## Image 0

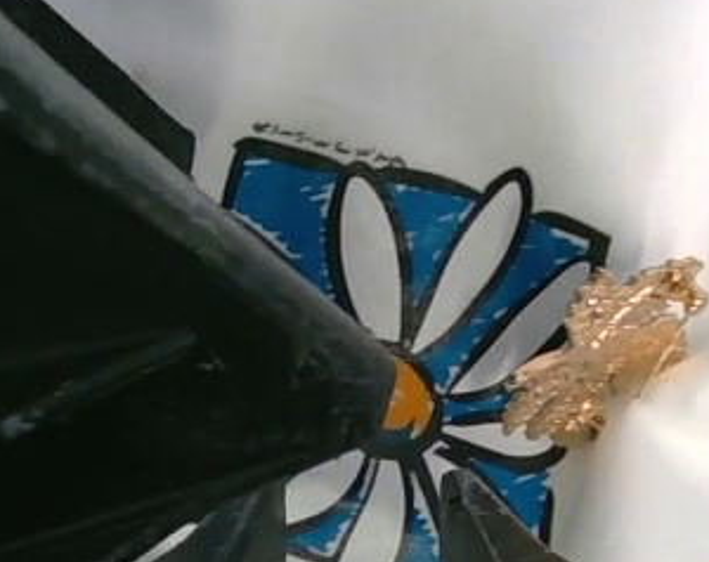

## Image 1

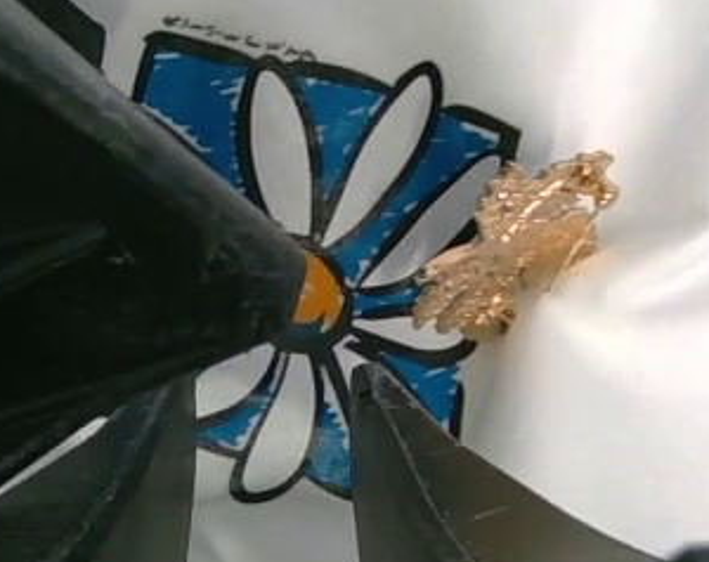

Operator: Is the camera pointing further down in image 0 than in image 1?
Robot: No
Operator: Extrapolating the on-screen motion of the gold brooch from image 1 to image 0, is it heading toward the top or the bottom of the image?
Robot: The bottom
